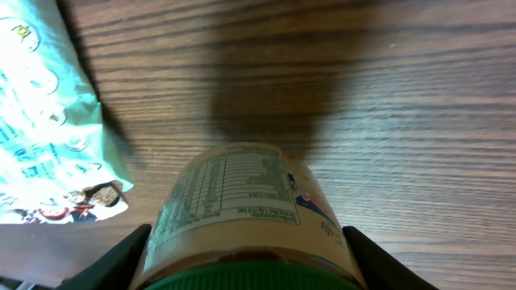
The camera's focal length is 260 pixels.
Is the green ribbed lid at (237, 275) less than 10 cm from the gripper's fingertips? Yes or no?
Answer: Yes
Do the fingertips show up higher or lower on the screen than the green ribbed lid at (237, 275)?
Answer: Higher
